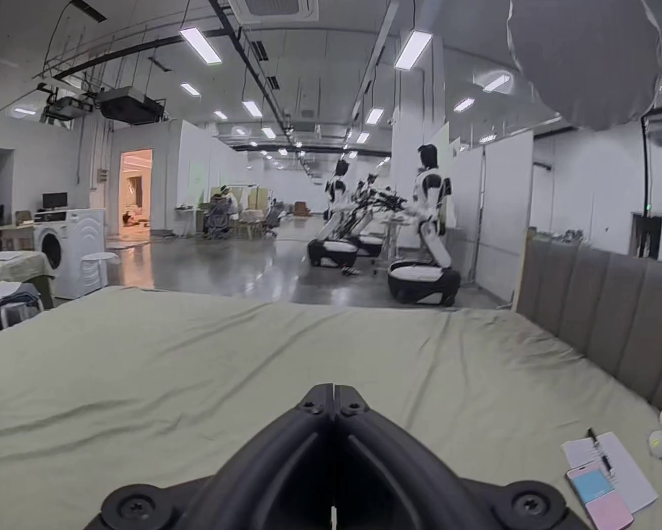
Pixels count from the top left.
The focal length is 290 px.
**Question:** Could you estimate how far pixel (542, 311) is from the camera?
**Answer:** 3.1 feet.

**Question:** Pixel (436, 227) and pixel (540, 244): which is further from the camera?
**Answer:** Pixel (436, 227).

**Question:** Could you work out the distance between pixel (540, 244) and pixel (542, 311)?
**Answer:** 0.9 feet.

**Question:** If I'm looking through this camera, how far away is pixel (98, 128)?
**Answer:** 17.8 feet.

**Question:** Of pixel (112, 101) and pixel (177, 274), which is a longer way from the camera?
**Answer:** Pixel (112, 101).

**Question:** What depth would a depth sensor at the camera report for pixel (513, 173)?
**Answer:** 8.3 feet.

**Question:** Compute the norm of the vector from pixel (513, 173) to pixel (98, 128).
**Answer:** 29.5 feet.

